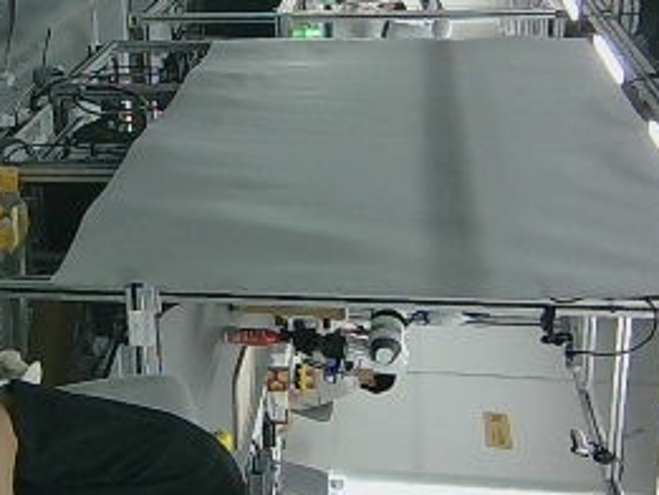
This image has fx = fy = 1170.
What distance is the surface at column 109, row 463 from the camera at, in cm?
Looks like 156.9 cm.
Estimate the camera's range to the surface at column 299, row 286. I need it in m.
Around 2.055 m.
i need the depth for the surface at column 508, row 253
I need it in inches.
Close to 85.5 in.
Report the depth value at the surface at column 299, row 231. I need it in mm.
It's roughly 2276 mm from the lens.
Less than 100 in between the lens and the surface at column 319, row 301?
Yes.
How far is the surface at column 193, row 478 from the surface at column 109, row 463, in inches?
Just about 4.5 in.
